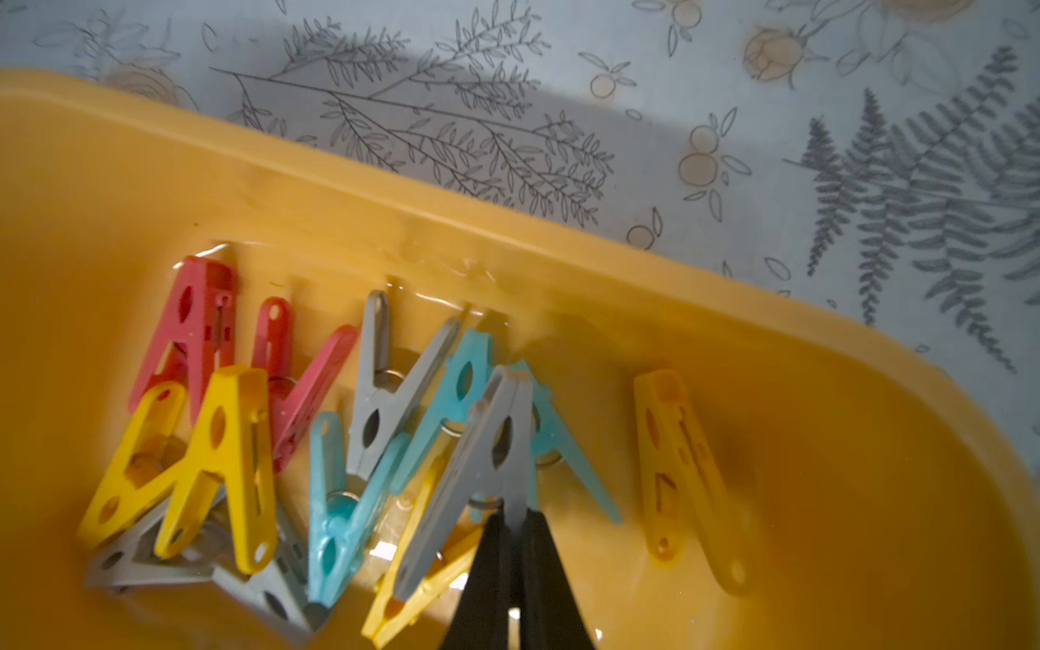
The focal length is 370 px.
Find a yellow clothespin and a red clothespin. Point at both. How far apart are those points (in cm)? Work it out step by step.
Yellow clothespin: at (677, 461), depth ≈ 10.8 cm
Red clothespin: at (193, 337), depth ≈ 12.2 cm
Gap across the image ≈ 16.0 cm
Depth gap = 12.2 - 10.8 = 1.4 cm
Straight-line distance = √(gap across the image² + depth gap²) = √(16.0² + 1.4²) = 16.1 cm
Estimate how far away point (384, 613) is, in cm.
11.5
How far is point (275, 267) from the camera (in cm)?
13.2
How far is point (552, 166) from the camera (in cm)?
13.0
